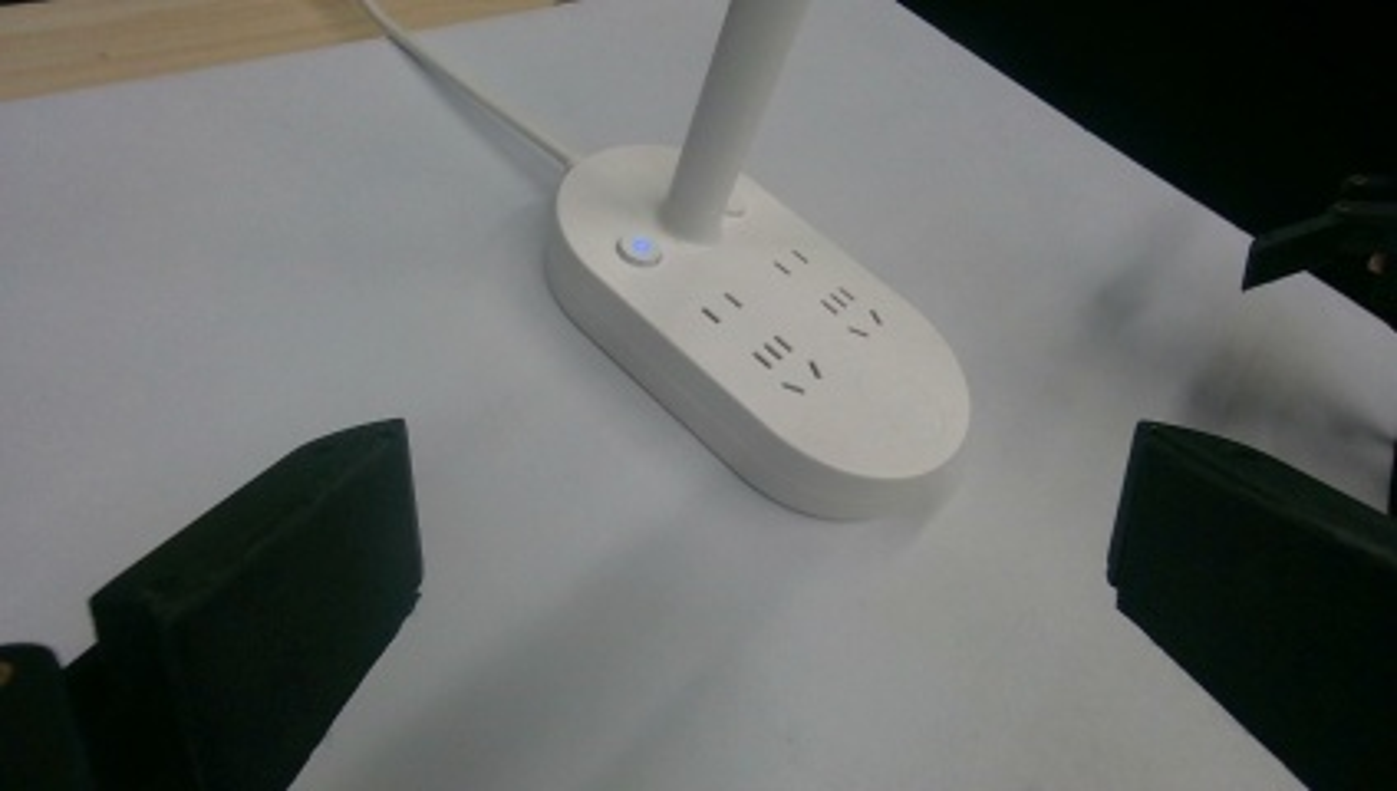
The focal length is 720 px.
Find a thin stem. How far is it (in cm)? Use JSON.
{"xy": [726, 113], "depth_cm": 23.1}
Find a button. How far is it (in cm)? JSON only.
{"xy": [637, 248], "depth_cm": 25.5}
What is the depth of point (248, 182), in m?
0.27
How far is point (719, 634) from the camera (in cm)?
21.5
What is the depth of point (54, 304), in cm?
21.5
